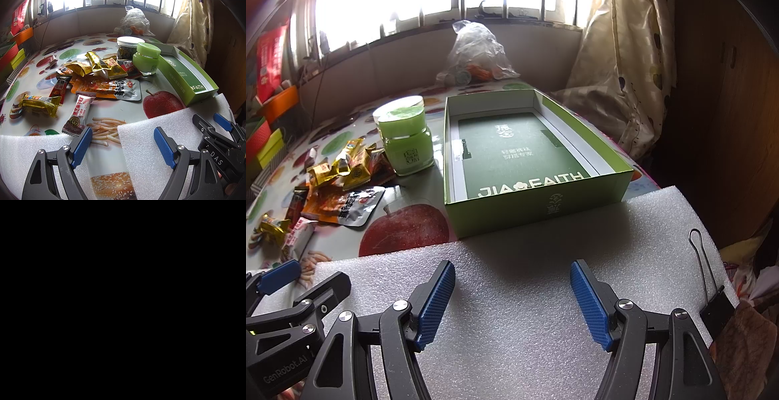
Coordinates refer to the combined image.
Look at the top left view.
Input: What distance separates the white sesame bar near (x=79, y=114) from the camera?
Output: roughly 11.5 cm
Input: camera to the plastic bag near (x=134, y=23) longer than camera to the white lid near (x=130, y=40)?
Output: yep
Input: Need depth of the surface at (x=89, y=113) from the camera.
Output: roughly 13.6 cm
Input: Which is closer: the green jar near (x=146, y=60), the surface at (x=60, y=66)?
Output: the green jar near (x=146, y=60)
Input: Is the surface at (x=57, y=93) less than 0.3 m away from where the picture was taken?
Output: yep
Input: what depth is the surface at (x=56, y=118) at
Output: roughly 12.6 cm
